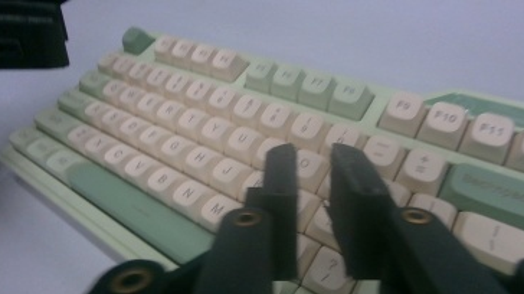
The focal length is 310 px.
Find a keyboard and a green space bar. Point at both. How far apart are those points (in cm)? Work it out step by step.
Keyboard: at (143, 149), depth ≈ 17.7 cm
Green space bar: at (169, 231), depth ≈ 14.0 cm
Difference in the image plane ≈ 4.9 cm
Depth difference = 17.7 - 14.0 = 3.7 cm
Straight-line distance = sqrt(difference in the image plane^2 + depth difference^2) = sqrt(4.9^2 + 3.7^2) = 6.1 cm
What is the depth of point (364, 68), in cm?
22.8
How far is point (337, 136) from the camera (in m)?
0.147
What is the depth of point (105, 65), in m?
0.222
